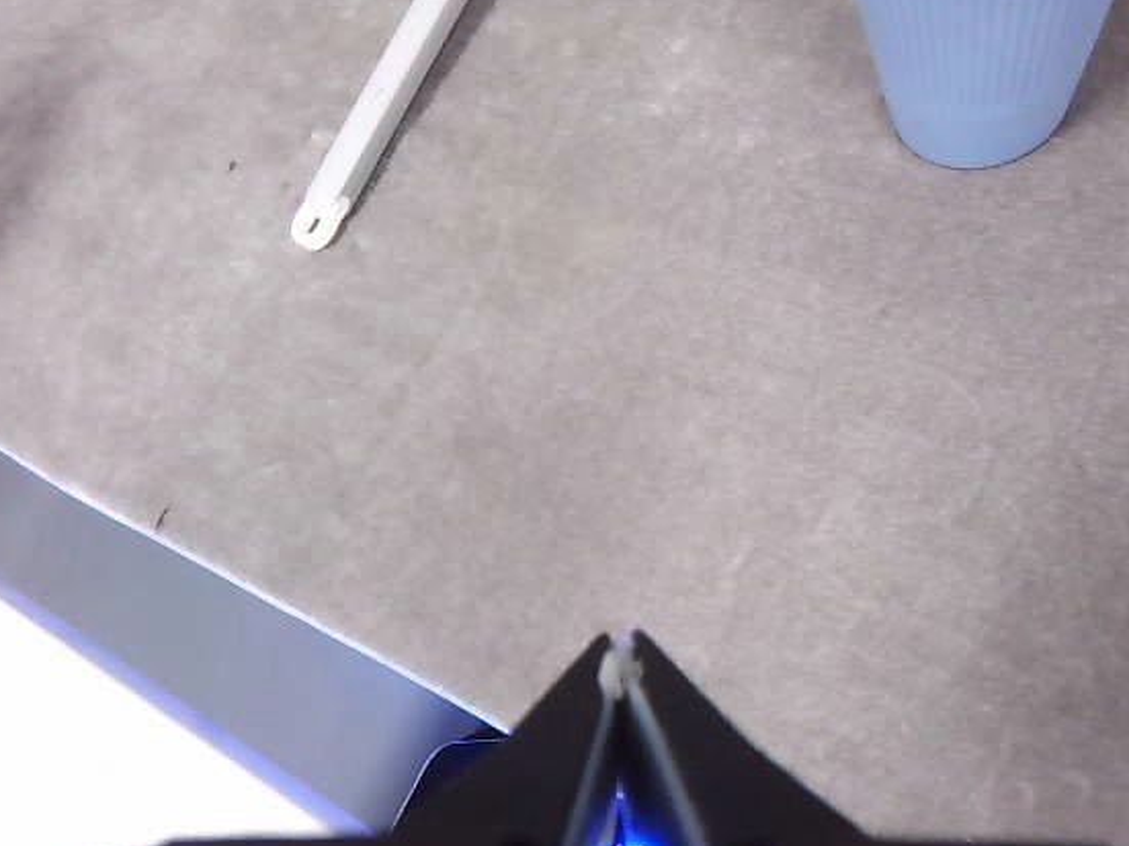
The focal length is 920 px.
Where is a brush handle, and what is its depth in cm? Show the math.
Position in the image: (384, 117)
Edges: (355, 100), (398, 124)
Span in pixels = √((398 − 355)² + (124 − 100)²) = 49 px
Actual span ≈ 1.9 cm
Distance = focal length × actual span / span in pixels = 920 × 1.9 / 49 = 35.7 cm
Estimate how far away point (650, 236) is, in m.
0.332
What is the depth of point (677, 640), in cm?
28.7
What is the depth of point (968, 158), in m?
0.291
